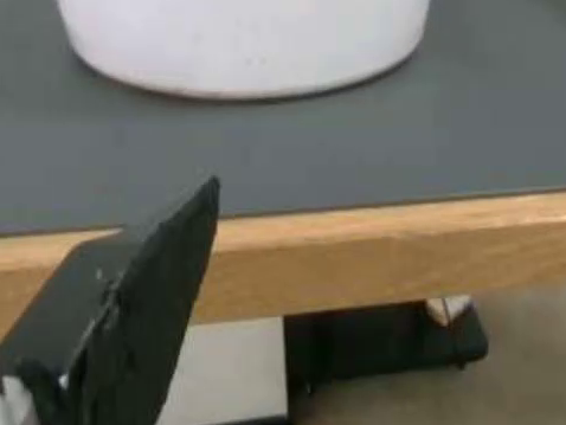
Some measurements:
Input: depth of the point at x=430, y=392
[1] 204.0 cm [2] 71.4 cm [3] 344.9 cm [4] 120.7 cm
Output: [4]
Input: depth of the point at x=200, y=423
[1] 37.0 cm [2] 114.3 cm [3] 65.0 cm [4] 201.0 cm
Output: [2]
Input: depth of the point at x=47, y=238
[1] 8.9 cm [2] 20.5 cm [3] 13.5 cm [4] 5.9 cm
Output: [2]
Input: depth of the point at x=117, y=297
[1] 20.3 cm [2] 9.5 cm
Output: [2]
Input: depth of the point at x=319, y=195
[1] 21.3 cm [2] 41.4 cm [3] 156.1 cm [4] 80.4 cm
Output: [1]
Input: depth of the point at x=301, y=287
[1] 11.4 cm [2] 36.9 cm [3] 20.5 cm [4] 6.3 cm
Output: [3]
